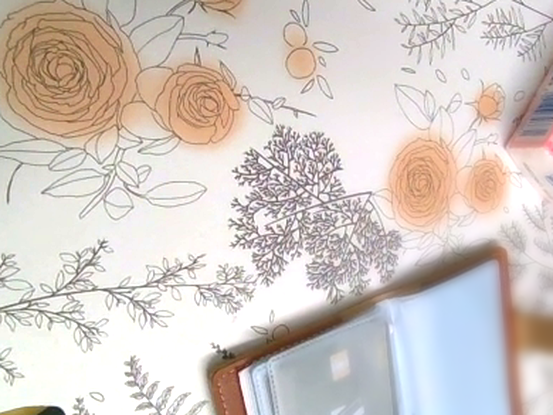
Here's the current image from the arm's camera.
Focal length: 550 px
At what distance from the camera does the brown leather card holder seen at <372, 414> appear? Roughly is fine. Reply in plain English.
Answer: Measured from the camera, the brown leather card holder seen at <372, 414> is 224 mm away.
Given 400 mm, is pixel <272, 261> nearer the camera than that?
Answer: Yes.
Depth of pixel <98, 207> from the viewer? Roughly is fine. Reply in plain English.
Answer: Pixel <98, 207> sits 176 mm from the camera.
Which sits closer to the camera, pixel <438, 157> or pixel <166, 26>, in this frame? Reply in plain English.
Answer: From the camera's viewpoint, the closer of pixel <438, 157> and pixel <166, 26> is pixel <166, 26>.
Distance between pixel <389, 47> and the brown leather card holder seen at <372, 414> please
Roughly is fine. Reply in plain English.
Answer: A string stretched from pixel <389, 47> to the brown leather card holder seen at <372, 414> would measure 151 mm.
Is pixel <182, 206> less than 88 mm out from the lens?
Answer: No.
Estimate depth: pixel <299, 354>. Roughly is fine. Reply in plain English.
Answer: The scene depth at pixel <299, 354> is 205 mm.
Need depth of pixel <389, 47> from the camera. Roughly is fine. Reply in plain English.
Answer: The camera sees pixel <389, 47> at a depth of 224 mm.
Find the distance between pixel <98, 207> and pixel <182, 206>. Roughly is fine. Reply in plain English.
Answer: The actual distance between pixel <98, 207> and pixel <182, 206> is close to 27 mm.
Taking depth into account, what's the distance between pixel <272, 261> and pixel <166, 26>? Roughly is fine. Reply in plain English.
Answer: The Euclidean distance from pixel <272, 261> to pixel <166, 26> measures 89 mm.
